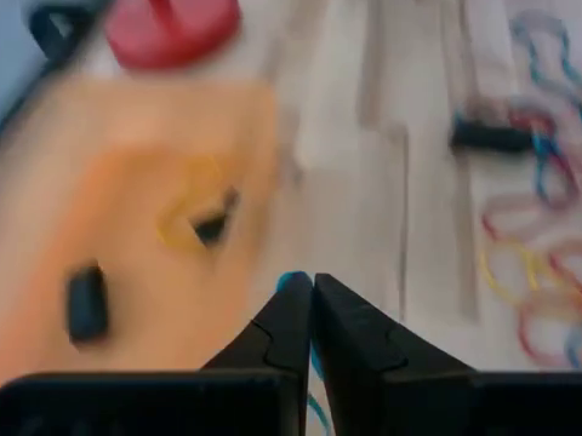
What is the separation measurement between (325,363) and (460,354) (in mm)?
169

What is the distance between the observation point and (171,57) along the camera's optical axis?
38.2 centimetres

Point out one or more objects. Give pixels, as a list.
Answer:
- yellow band (188, 212)
- blue band (284, 280)

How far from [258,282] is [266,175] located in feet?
0.299

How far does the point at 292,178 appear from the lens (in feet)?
1.009

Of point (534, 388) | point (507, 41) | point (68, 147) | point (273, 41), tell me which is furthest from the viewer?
point (273, 41)

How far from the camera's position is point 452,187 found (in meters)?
0.287

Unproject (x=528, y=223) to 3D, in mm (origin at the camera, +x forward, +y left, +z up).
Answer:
(265, -157, -4)

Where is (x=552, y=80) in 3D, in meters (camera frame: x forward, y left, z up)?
(0.331, -0.215, 0.114)

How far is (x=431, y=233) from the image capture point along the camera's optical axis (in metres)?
0.270

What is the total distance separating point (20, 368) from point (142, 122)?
0.205 m

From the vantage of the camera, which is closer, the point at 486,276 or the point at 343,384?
the point at 343,384

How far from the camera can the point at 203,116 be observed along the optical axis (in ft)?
1.020

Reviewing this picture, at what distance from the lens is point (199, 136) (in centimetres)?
32.7

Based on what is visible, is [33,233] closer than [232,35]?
Yes

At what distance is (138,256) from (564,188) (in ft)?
0.999

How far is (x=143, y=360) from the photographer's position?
0.796ft

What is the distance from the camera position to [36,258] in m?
0.292
